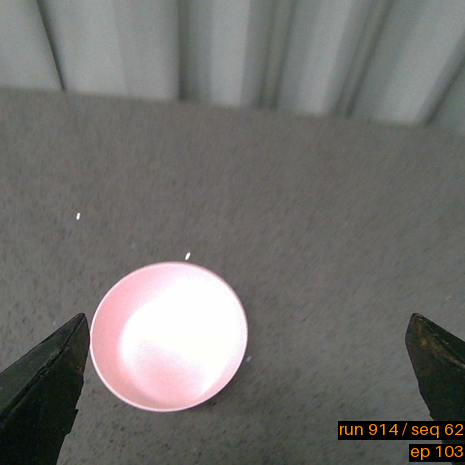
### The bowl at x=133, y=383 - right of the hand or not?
no

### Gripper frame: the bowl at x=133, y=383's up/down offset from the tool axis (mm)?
down by 187 millimetres

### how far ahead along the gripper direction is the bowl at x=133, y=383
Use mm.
~133 millimetres

